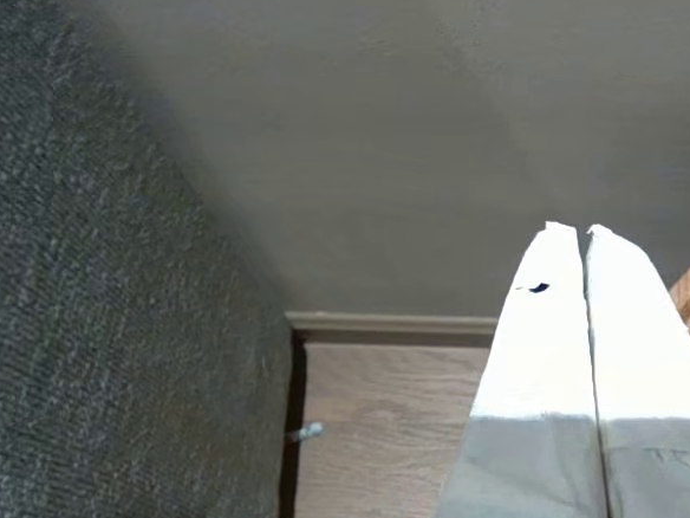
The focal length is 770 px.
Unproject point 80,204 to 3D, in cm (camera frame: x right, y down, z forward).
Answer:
(-14.3, -3.0, 47.1)

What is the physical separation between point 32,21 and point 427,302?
1.797ft

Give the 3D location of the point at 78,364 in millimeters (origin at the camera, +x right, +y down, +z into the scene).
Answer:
(-143, 60, 463)

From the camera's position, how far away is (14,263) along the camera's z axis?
1.348 ft

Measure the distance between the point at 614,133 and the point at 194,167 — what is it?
0.34 m

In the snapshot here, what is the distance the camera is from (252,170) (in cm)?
65.3

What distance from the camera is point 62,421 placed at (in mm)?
446

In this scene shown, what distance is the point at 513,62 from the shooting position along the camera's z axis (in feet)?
1.56

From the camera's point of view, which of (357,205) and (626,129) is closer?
(626,129)

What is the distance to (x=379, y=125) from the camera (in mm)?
566

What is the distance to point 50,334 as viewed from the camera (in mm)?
439

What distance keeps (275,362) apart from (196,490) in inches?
9.62

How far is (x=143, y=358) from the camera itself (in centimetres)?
53.9

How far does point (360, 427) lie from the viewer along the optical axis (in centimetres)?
100.3

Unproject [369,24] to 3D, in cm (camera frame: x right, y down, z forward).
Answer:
(1.7, -13.8, 46.7)

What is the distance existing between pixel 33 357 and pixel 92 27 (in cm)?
21.1

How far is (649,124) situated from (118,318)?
37.1 cm

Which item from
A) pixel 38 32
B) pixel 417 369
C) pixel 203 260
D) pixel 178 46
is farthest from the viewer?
pixel 417 369

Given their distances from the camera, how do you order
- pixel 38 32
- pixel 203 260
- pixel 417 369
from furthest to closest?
pixel 417 369 > pixel 203 260 > pixel 38 32

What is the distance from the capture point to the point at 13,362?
40.8 cm

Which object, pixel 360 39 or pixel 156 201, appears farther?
pixel 156 201

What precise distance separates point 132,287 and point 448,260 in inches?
13.47

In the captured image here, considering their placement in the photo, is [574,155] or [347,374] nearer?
[574,155]
